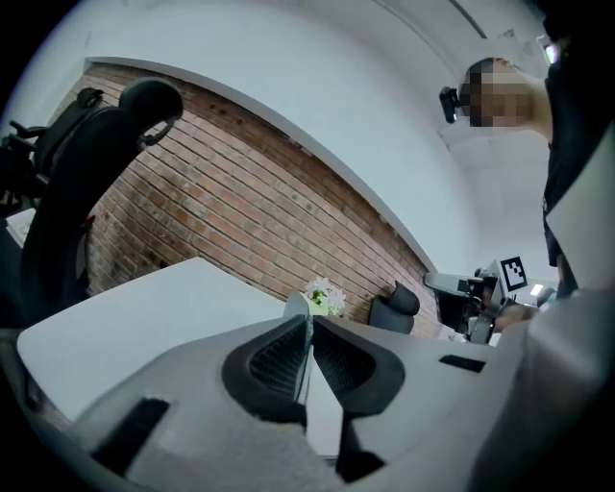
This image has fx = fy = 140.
**Question:** Say which is nearer to the lens: pixel 274,250 or pixel 336,332.
**Answer:** pixel 336,332

**Question:** Say which is nearer to the lens: pixel 221,137 or pixel 427,310.
**Answer:** pixel 221,137

**Question:** Say which is nearer to the lens: pixel 392,314 or pixel 246,136.
**Answer:** pixel 246,136

**Question:** Looking at this photo, what's the depth of pixel 243,262? No need to be exact.
**Answer:** approximately 24 in

**Question:** How far apart, point to point, are pixel 427,310 and pixel 243,262? No need to be exact.
**Answer:** approximately 70 in

**Question:** Between pixel 221,137 and pixel 274,250, what's the distance? No need to be exact.
**Answer:** approximately 24 in

**Question:** What is the distance between pixel 392,314 and pixel 246,136, measured point to point? No need to be exact.
**Answer:** approximately 52 in

